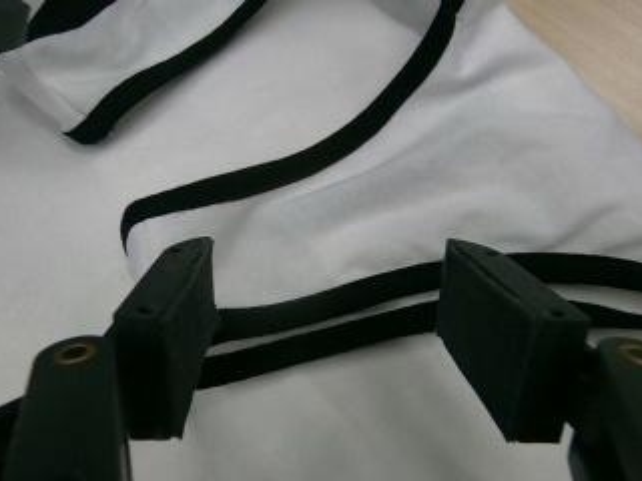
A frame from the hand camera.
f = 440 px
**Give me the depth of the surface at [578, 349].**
6.9 centimeters.

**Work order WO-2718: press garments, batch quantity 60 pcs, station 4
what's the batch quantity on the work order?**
The batch quantity is 60 pcs.

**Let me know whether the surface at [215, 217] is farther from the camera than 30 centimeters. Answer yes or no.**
No.

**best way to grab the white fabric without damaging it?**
pinch a fold gently

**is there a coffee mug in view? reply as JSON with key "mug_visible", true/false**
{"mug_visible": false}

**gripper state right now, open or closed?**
The gripper is open.

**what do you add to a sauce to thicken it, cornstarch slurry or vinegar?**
cornstarch slurry

